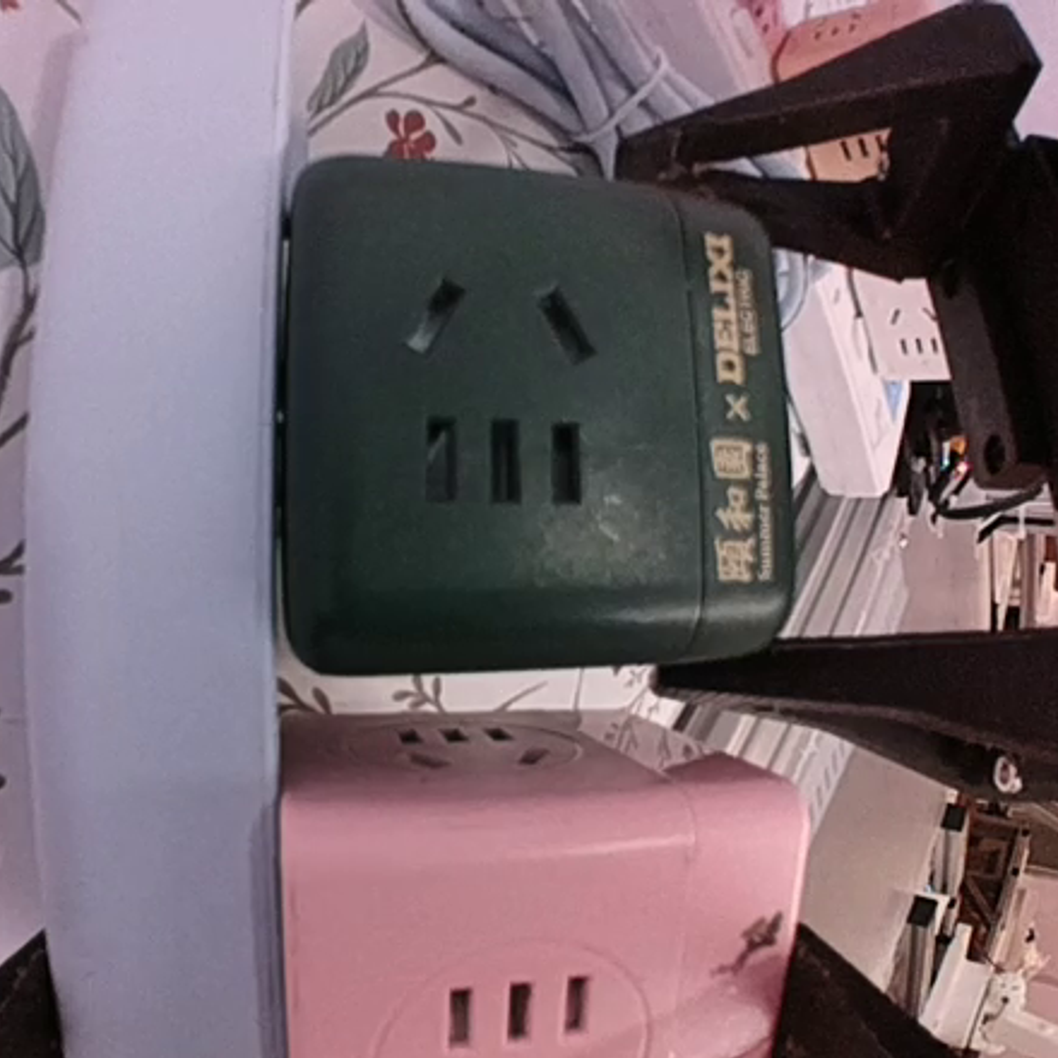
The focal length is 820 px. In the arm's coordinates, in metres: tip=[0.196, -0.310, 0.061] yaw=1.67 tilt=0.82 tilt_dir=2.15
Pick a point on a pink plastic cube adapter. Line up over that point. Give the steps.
Pink plastic cube adapter: pixel (539, 926)
Where the gripper would land: (421, 989)
Gap right in the picture ≈ -0.002 m
Gap up in the picture ≈ 0.018 m
Picture right, in the arm's axes = (cos(yaw), sin(yaw)) = (cos(1.67), sin(1.67)) = (-0.099, 0.995)
Picture up, in the arm's axes = (-sin(yaw), cos(yaw)) = (-0.995, -0.099)
Move = gap right · picture right + gap up · picture up = -0.002 · (-0.099, 0.995) + 0.018 · (-0.995, -0.099) = (-0.018, -0.004) m
New position = tip + move = (0.196, -0.310) + (-0.018, -0.004) = (0.178, -0.314) m
Length of the move = √((-0.018)² + (-0.004)²) = 0.018 m
Lined up before moving (within 0.02 m)? 0.018 < 0.02, so yes
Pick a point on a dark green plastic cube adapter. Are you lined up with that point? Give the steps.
Dark green plastic cube adapter: pixel (539, 419)
Where the gripper would land: (421, 989)
Gap right in the picture ≈ 0.003 m
Gap up in the picture ≈ 0.068 m
Picture right, in the arm's axes = (cos(yaw), sin(yaw)) = (cos(1.67), sin(1.67)) = (-0.099, 0.995)
Picture up, in the arm's axes = (-sin(yaw), cos(yaw)) = (-0.995, -0.099)
Move = gap right · picture right + gap up · picture up = 0.003 · (-0.099, 0.995) + 0.068 · (-0.995, -0.099) = (-0.068, -0.004) m
New position = tip + move = (0.196, -0.310) + (-0.068, -0.004) = (0.128, -0.314) m
Length of the move = √((-0.068)² + (-0.004)²) = 0.068 m
Lined up (within 0.02 m)? 0.068 ≥ 0.02, so no
